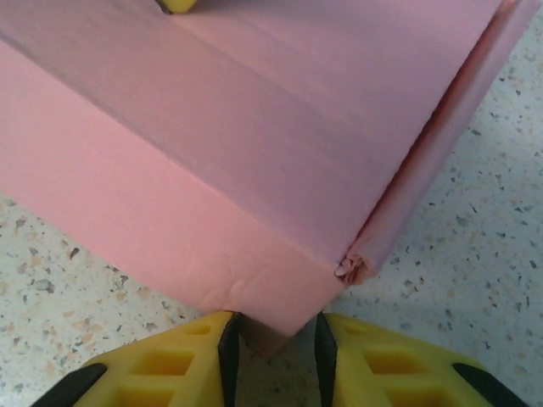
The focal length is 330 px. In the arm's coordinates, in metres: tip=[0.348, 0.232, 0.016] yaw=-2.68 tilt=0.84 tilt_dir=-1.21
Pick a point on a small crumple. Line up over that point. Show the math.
Small crumple: at (355, 267)
Going straight down, the gripper lands at: (277, 330)
Gap right in the image: about 0.011 m
Gap up in the image: about 0.011 m
Image right, in the arm's axes = (cos(yaw), sin(yaw)) = (cos(-2.68), sin(-2.68)) = (-0.895, -0.445)
Image up, in the arm's axes = (-sin(yaw), cos(yaw)) = (0.445, -0.895)
Move = gap right * image right + gap up * image up = 0.011 * (-0.895, -0.445) + 0.011 * (0.445, -0.895) = (-0.005, -0.015) m
Goal = tip + move = (0.348, 0.232) + (-0.005, -0.015) = (0.343, 0.217) m
Length of the move = sqrt((-0.005)^2 + (-0.015)^2) = 0.016 m
Lined up to begin with (within 0.02 m)? 0.016 < 0.02, so yes
